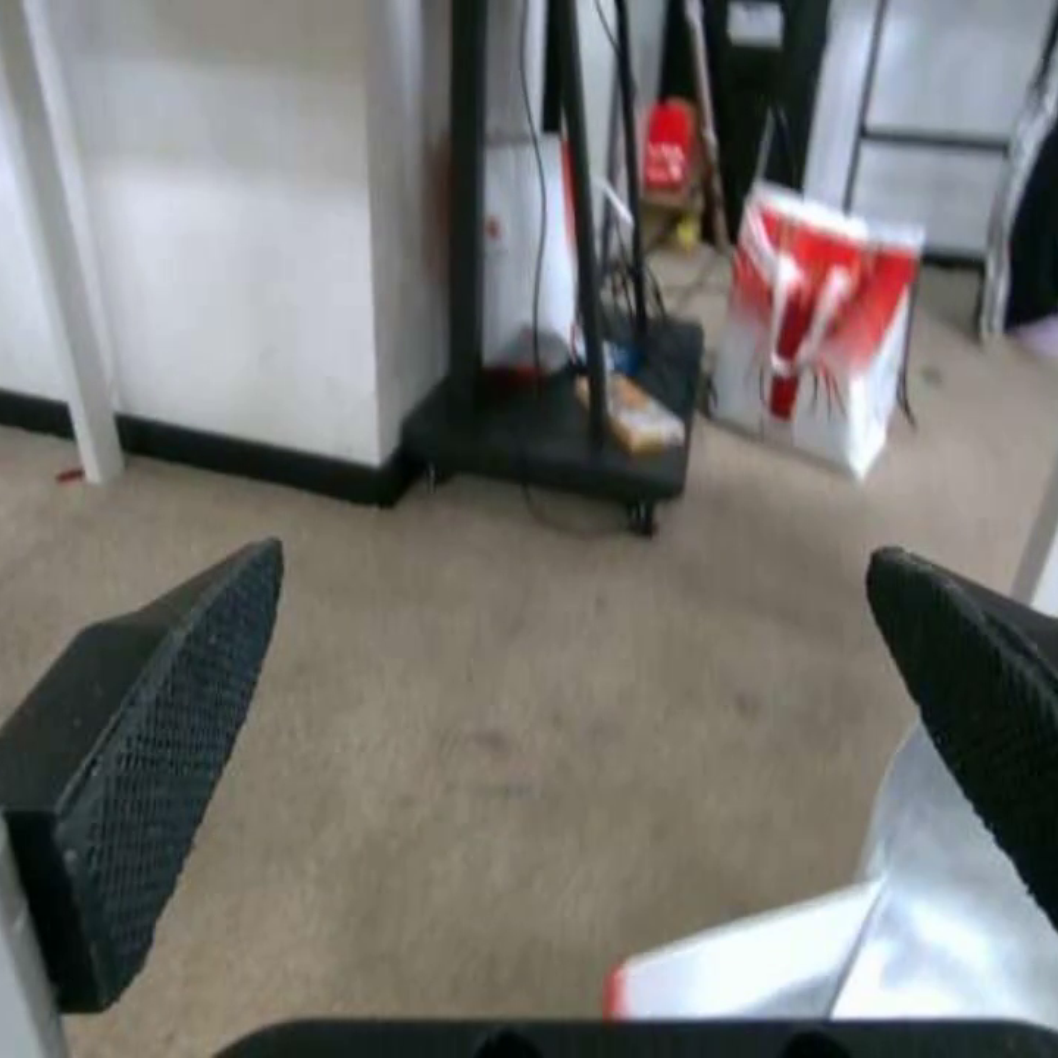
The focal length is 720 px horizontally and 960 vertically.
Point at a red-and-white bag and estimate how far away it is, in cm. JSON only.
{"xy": [819, 299], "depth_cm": 114.4}
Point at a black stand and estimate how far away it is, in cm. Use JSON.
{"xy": [535, 435], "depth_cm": 106.5}
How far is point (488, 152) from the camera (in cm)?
102.7
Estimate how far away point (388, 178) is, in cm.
92.8
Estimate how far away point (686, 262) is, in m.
2.250
